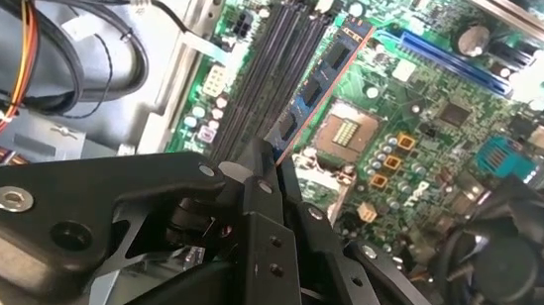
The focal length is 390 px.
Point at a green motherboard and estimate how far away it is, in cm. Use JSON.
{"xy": [413, 137], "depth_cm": 29.4}
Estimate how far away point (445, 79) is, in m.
0.278
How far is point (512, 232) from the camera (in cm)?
24.2
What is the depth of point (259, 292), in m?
0.073
